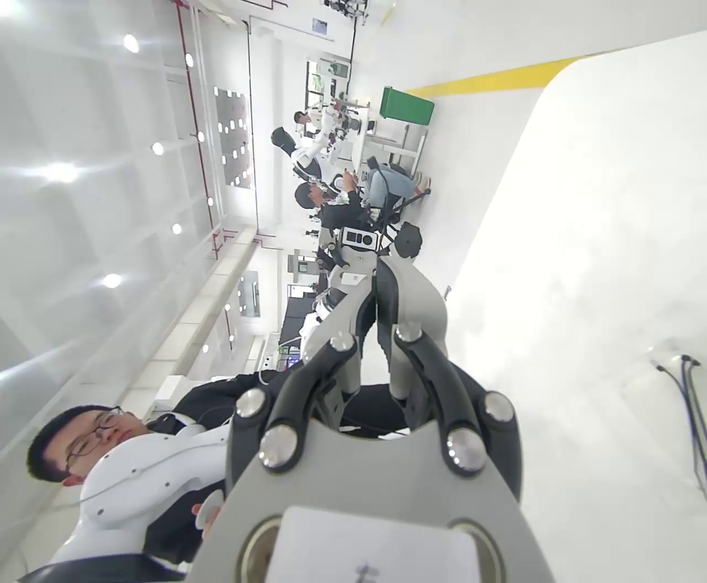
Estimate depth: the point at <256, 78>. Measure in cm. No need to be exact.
577 centimeters.
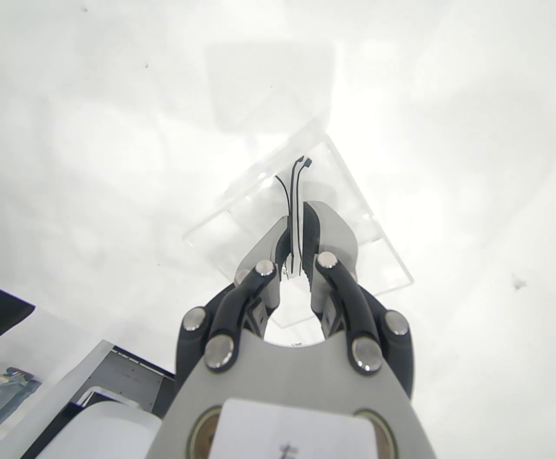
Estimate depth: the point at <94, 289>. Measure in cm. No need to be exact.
20 centimeters.
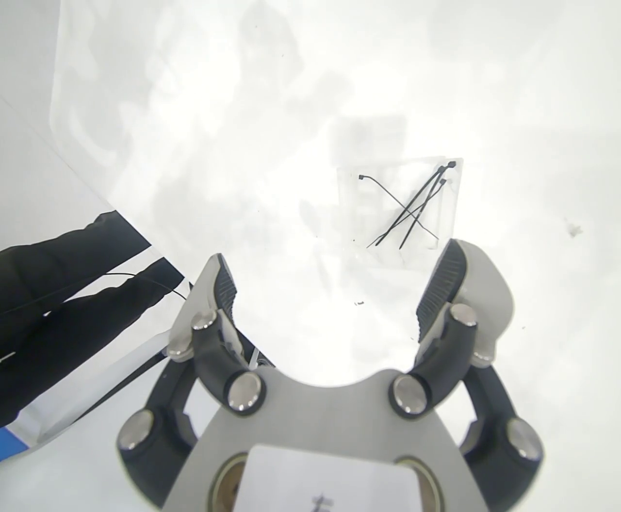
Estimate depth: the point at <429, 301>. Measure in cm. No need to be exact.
9 centimeters.
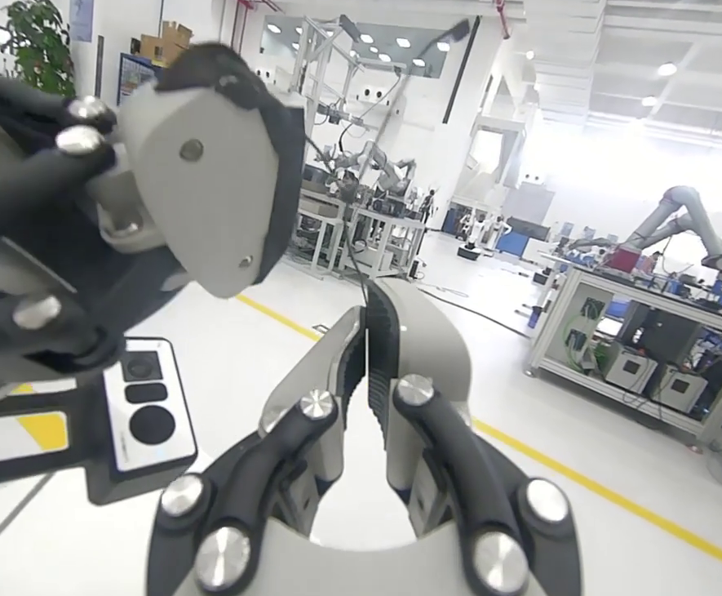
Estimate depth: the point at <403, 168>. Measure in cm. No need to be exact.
456 centimeters.
